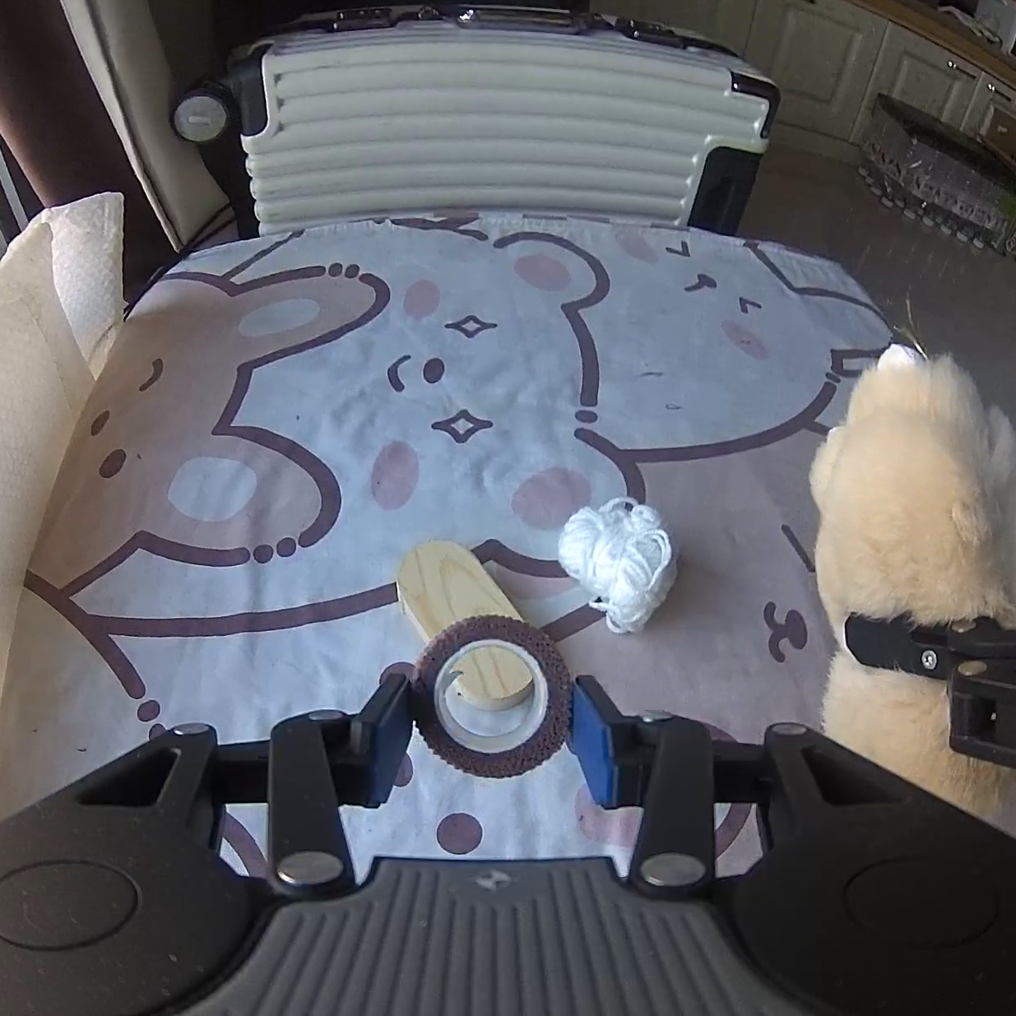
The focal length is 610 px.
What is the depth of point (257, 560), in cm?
33.6
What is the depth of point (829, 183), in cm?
107.2
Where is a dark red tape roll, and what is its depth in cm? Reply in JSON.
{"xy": [491, 698], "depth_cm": 14.9}
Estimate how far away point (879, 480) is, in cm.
12.8
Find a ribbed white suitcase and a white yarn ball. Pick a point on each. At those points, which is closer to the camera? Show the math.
Ribbed white suitcase: pixel (494, 145), depth ≈ 45.4 cm
White yarn ball: pixel (621, 560), depth ≈ 30.2 cm
Comparison: 30.2 < 45.4
Answer: white yarn ball
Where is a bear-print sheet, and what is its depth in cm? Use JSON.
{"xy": [329, 408], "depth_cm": 39.0}
